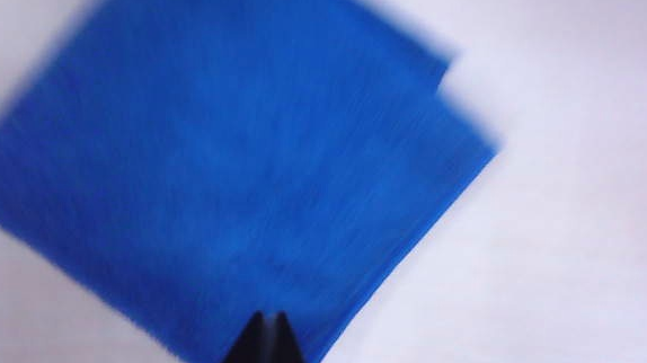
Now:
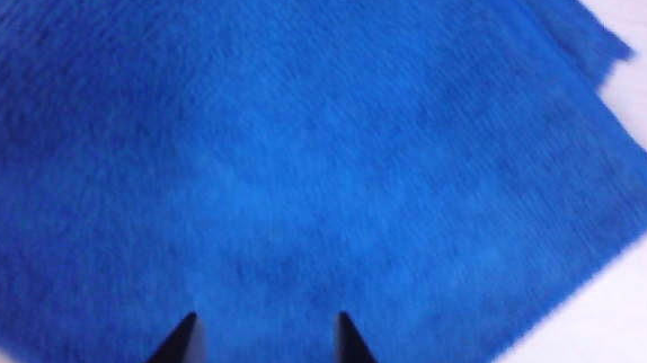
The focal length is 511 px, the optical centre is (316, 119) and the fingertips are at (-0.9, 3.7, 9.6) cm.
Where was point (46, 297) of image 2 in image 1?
[88, 225]
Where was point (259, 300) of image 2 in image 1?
[233, 222]
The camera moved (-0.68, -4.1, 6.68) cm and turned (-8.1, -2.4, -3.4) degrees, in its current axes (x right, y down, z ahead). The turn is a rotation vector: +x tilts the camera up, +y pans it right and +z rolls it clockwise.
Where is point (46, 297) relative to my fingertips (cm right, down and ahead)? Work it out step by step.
Same point in image 1: (88, 225)
Lens distortion: small
With the camera's turn undone = (88, 225) rotated by (8.1, 2.4, 3.4) degrees = (113, 138)
Disparity in y = 138 - 297 = -159 px
Pixels from centre = 138 - 119 = 19 px
Depth = (focal length * move down - pixels from centre * move ahead) / disparity = (511 * (-4.1) - 19 * 6.68) / (-159) = (-2095.1 - 126.92) / (-159) = -2222.02 / (-159) = 14.0 cm
Right of the camera = (x - centre x) * depth / focal length = (46 - 316) * 14.0 / 511 = -7.4 cm
Down from the camera = (y - centre y) * depth / focal length = (297 - 119) * 14.0 / 511 = 4.9 cm
From the fingertips = (right, down, depth) - fingertips = (-7.4, 4.9, 14.0) - (-0.9, 3.7, 9.6) = (-6.5, 1.2, 4.4) cm
Between the fingers? no
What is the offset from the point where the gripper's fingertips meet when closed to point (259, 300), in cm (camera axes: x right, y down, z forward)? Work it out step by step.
Same point in image 1: (233, 222)
Lens distortion: small
With the camera's turn undone = (233, 222) rotated by (8.1, 2.4, 3.4) degrees = (252, 144)
Disparity in y = 144 - 300 = -156 px
Pixels from centre = 144 - 119 = 25 px
Depth = (focal length * move down - pixels from centre * move ahead) / disparity = (511 * (-4.1) - 25 * 6.68) / (-156) = (-2095.1 - 167) / (-156) = -2262.1 / (-156) = 14.5 cm
Right of the camera = (x - centre x) * depth / focal length = (259 - 316) * 14.5 / 511 = -1.6 cm
Down from the camera = (y - centre y) * depth / focal length = (300 - 119) * 14.5 / 511 = 5.1 cm
From the fingertips = (right, down, depth) - fingertips = (-1.6, 5.1, 14.5) - (-0.9, 3.7, 9.6) = (-0.7, 1.4, 4.9) cm
Between the fingers? no
